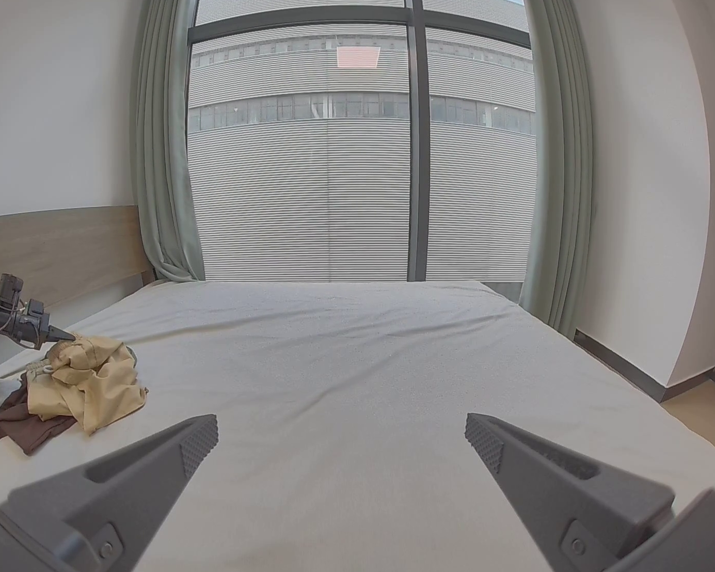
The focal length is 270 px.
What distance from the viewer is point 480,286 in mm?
1387

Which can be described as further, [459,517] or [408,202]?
[408,202]

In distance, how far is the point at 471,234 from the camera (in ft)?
4.888

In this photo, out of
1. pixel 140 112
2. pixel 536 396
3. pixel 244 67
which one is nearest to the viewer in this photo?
pixel 536 396

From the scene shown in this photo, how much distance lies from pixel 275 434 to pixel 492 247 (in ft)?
5.011

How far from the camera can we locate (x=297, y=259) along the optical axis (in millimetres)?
1579

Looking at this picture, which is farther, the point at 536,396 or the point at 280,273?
the point at 280,273

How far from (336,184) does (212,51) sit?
121.4 centimetres

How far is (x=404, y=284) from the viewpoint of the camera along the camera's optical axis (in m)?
1.422

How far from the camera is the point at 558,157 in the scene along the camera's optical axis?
1.252m

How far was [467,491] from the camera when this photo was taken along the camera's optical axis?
32.1 cm

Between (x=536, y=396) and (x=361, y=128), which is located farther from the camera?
(x=361, y=128)

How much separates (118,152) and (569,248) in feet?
8.813

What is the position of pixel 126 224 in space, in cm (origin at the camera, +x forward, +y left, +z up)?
(113.8, 126.3, 33.6)

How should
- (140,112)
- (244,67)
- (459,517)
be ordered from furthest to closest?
(244,67) → (140,112) → (459,517)

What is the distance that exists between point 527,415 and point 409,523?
332 millimetres

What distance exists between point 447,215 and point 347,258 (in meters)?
0.635

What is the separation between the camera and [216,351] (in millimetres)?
702

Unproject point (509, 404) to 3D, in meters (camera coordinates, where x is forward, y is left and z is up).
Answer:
(0.503, -0.327, -0.253)

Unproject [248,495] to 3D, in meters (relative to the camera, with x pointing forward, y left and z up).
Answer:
(0.310, 0.155, -0.308)

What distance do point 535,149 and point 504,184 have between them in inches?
12.95

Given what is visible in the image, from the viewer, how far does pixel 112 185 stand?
1.049 meters

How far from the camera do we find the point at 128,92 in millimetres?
1044
